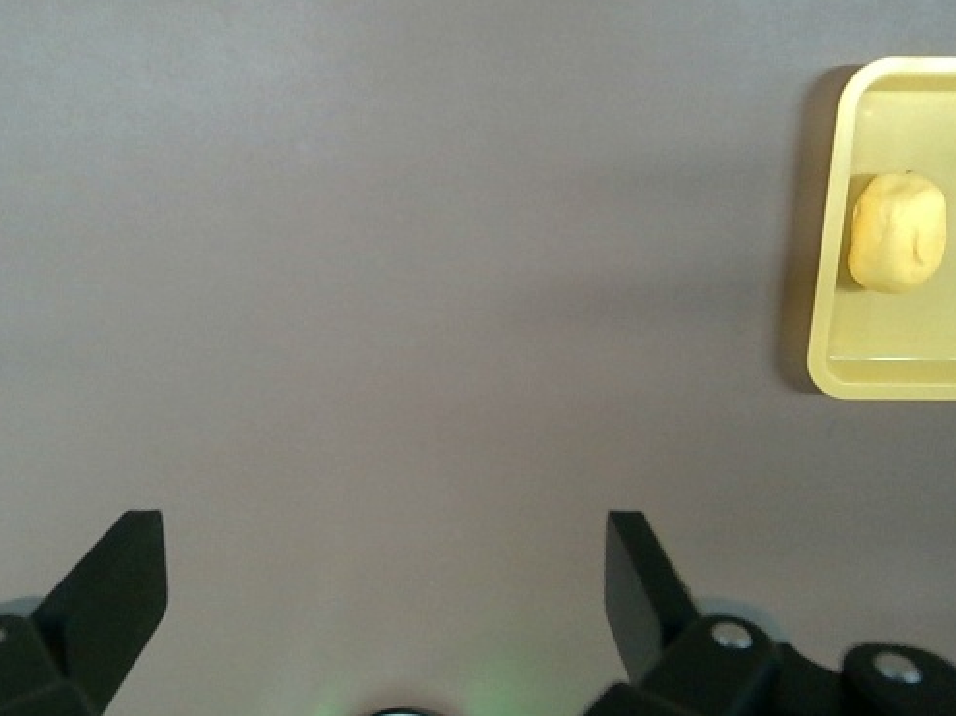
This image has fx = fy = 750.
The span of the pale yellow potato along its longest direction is 9 centimeters.
